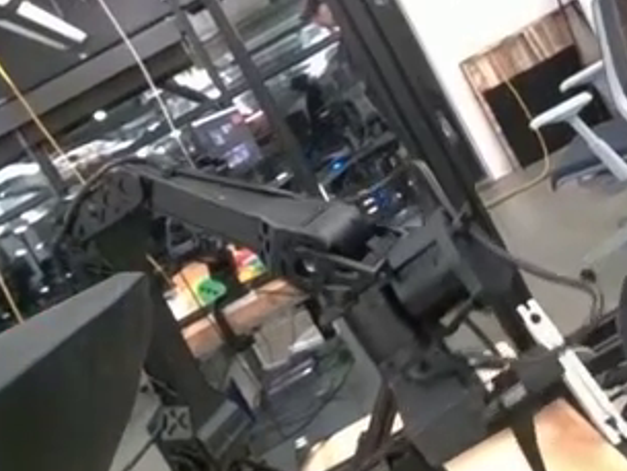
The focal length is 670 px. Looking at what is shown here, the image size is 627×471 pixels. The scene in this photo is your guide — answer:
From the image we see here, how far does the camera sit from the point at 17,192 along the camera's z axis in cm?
449.6

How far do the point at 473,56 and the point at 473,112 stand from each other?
38.2 centimetres

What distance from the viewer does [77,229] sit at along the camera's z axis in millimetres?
609

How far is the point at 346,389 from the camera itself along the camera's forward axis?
2.66m

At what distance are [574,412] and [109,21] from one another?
444.9 centimetres

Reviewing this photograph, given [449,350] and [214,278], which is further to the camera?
[214,278]

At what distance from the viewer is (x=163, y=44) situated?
4.49 m

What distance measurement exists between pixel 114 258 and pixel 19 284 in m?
4.33

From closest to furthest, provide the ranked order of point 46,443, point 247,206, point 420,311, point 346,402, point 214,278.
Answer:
point 46,443 < point 420,311 < point 247,206 < point 214,278 < point 346,402

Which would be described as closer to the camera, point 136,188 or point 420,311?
point 420,311

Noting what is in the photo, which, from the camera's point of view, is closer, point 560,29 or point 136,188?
point 136,188

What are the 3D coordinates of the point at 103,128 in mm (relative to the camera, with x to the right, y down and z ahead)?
(-1417, -729, 4509)

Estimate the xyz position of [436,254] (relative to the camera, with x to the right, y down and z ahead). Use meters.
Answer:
(0.087, 0.012, 0.468)

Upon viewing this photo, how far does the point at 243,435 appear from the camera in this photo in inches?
28.00

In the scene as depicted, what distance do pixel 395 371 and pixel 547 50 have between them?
176.81 inches

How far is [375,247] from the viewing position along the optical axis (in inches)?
20.30

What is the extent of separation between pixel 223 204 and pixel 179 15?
13.888 feet

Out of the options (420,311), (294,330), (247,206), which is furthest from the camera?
(294,330)

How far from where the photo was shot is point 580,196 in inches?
147.10

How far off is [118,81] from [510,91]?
8.823 feet

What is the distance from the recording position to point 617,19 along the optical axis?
2788 millimetres

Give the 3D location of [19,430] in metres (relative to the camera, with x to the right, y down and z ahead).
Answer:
(-0.031, 0.020, 0.072)

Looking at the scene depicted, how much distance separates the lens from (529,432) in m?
0.50
